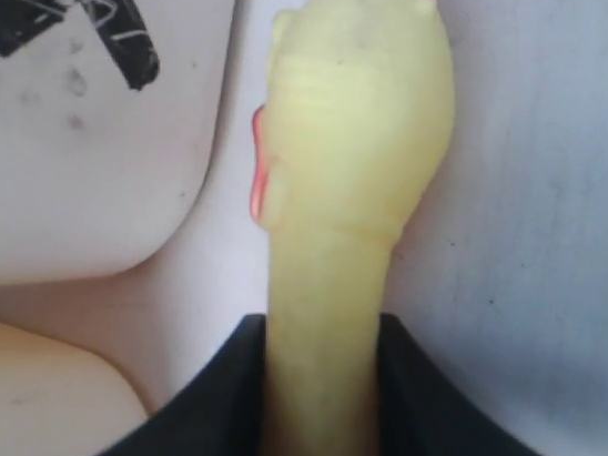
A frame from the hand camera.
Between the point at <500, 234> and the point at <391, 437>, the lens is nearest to the point at <391, 437>.
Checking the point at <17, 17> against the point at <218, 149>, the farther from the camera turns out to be the point at <218, 149>.
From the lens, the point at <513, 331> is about 114 mm away.
